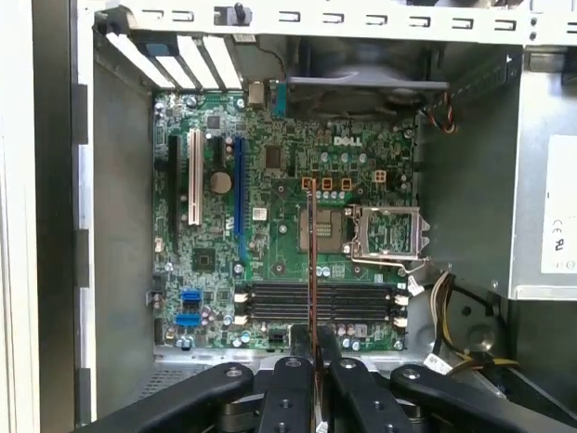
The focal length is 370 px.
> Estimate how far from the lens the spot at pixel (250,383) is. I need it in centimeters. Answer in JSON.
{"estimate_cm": 10.5}
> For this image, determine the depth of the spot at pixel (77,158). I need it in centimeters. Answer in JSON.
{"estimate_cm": 19.2}
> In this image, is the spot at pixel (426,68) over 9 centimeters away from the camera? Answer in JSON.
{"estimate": true}
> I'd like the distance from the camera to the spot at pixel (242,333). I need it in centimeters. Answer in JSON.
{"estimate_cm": 35.0}
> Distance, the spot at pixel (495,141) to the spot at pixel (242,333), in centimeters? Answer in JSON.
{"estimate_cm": 26.4}
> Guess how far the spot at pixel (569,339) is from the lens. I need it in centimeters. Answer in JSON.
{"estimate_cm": 28.0}
